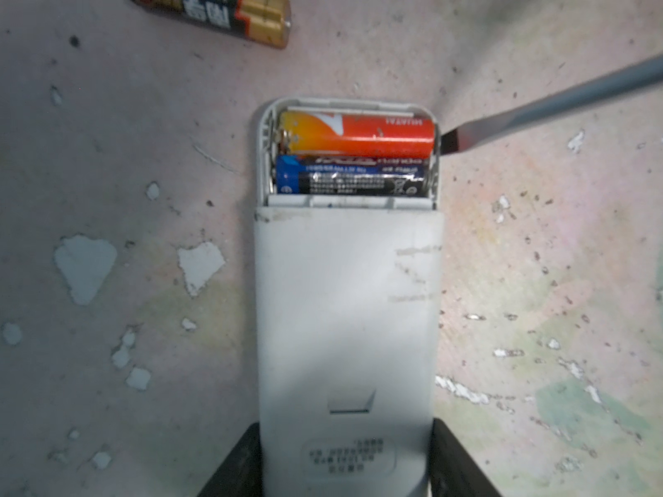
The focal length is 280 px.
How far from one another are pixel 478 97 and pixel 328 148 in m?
0.054

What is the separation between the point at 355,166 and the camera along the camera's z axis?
0.250ft

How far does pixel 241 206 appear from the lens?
91mm

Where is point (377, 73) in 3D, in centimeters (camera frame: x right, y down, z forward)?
(1.4, -5.0, 9.0)

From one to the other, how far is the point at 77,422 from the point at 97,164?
79 millimetres

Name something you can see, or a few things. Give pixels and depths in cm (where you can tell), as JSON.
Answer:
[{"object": "orange battery", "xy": [361, 138], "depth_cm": 7.4}, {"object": "blue-and-black battery", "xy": [351, 178], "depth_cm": 7.7}, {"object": "remote control", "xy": [347, 310]}]

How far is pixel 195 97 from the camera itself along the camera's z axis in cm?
8.9

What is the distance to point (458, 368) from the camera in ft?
0.307

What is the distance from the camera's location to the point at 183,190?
90 mm

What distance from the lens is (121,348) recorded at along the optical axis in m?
0.092

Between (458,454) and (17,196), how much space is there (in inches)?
5.77

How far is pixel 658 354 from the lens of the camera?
94 mm

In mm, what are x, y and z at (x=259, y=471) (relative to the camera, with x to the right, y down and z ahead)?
(-22, 63, 81)

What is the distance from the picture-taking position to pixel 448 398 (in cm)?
9.4
